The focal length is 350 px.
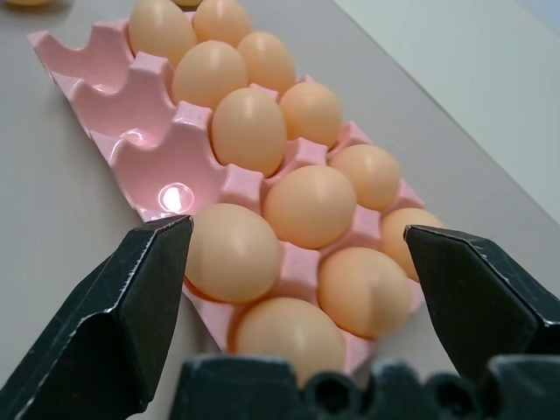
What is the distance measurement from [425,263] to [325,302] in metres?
0.07

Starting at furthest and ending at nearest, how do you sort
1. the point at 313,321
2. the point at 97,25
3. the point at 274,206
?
the point at 97,25, the point at 274,206, the point at 313,321

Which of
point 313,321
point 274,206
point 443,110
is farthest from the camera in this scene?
point 443,110

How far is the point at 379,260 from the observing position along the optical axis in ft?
0.51

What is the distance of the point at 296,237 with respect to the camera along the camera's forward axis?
0.16m

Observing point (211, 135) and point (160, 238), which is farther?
point (211, 135)

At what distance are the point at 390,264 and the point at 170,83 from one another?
6.10 inches

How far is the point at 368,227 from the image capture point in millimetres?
172

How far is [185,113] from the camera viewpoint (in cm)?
17.8

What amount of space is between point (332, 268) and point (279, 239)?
0.091 ft

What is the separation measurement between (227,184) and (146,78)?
0.08 meters

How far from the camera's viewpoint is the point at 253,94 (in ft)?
0.58

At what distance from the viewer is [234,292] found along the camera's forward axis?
134 millimetres

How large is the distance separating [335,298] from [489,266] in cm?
8.6

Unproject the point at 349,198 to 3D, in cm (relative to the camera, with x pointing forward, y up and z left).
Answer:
(16.8, 0.5, -3.6)

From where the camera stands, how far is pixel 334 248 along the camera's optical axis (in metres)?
0.17

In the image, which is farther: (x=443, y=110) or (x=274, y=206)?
(x=443, y=110)

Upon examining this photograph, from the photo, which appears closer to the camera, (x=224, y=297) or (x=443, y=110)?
(x=224, y=297)

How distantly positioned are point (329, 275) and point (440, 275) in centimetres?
7.2

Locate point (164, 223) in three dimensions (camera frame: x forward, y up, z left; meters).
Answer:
(0.086, -0.004, 0.028)

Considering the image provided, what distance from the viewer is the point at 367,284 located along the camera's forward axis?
14.8 cm

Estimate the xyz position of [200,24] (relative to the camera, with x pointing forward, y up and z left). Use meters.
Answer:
(0.224, 0.120, 0.049)

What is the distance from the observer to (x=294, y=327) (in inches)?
4.99
